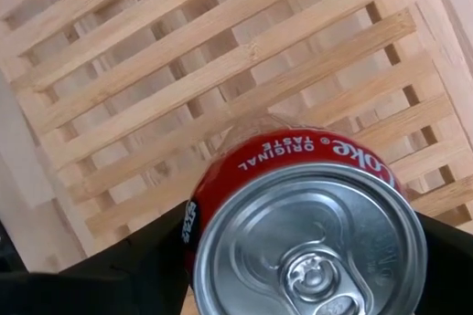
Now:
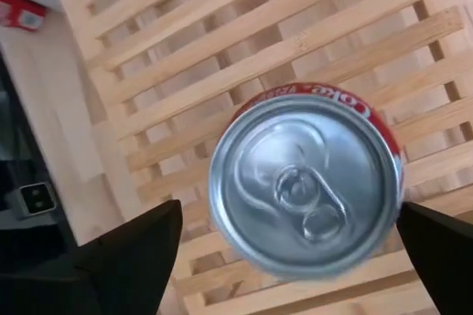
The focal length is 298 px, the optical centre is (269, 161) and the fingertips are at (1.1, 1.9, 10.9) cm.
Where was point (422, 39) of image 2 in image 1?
[378, 43]
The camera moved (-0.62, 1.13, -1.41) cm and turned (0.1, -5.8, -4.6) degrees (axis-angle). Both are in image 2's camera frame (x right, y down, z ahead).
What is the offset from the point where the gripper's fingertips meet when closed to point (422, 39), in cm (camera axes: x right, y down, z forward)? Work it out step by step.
Same point in image 1: (378, 43)
Lens distortion: small
Without the rotation = (378, 43) rotated by (-0.1, 5.8, 4.6) degrees = (423, 49)
Shift in y = 49 - 39 = 10 px
Pixels from centre = 49 - 161 = -112 px
Depth = (focal length × move down - pixels from centre × move ahead) / shift = (298 × 1.13 - (-112) × (-1.41)) / 10 = (336.74 - 157.92) / 10 = 178.82 / 10 = 17.9 cm
Right of the camera = (x - centre x) × depth / focal length = (422 - 269) × 17.9 / 298 = 9.2 cm
Down from the camera = (y - centre y) × depth / focal length = (39 - 161) × 17.9 / 298 = -7.3 cm
Offset = (right, down, depth) - fingertips = (9.2, -7.3, 17.9) - (1.1, 1.9, 10.9) = (8.1, -9.2, 7.0) cm
Is that point where the fingertips would close? no
